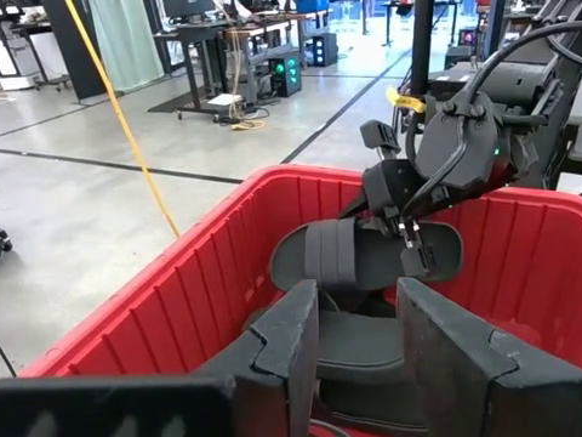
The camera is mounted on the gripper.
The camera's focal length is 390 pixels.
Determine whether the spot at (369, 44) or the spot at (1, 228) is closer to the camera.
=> The spot at (1, 228)
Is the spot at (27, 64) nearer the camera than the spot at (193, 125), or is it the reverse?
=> The spot at (193, 125)
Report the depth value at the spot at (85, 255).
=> About 7.5 ft
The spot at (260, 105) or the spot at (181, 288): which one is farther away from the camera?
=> The spot at (260, 105)
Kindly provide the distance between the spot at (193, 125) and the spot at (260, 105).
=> About 2.8 ft
